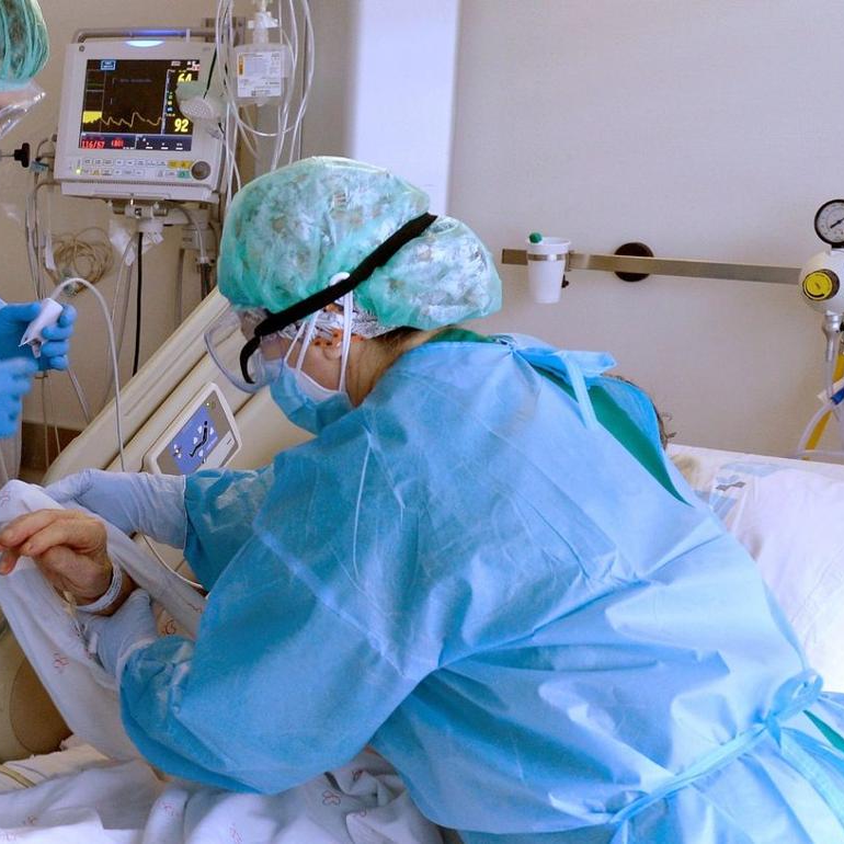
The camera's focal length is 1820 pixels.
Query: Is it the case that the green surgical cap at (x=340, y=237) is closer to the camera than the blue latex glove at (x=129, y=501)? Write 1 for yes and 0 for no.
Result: 1
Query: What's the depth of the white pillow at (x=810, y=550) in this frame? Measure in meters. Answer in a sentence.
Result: The photo places the white pillow at (x=810, y=550) at a depth of 2.24 m.
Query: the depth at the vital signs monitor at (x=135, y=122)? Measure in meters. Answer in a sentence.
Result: The vital signs monitor at (x=135, y=122) appears at a camera distance of 3.04 m.
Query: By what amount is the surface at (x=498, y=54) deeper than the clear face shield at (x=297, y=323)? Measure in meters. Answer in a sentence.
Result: In this image, the surface at (x=498, y=54) is behind the clear face shield at (x=297, y=323) by roughly 1.15 m.
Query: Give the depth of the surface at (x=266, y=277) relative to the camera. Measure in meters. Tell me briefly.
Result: The depth of the surface at (x=266, y=277) is 1.88 m.
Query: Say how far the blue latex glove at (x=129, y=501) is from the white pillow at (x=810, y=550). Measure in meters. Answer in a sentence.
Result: The blue latex glove at (x=129, y=501) and the white pillow at (x=810, y=550) sit about 0.84 m from each other.
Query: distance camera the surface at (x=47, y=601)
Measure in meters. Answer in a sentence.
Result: Looking through the camera, the surface at (x=47, y=601) is about 2.07 m away.
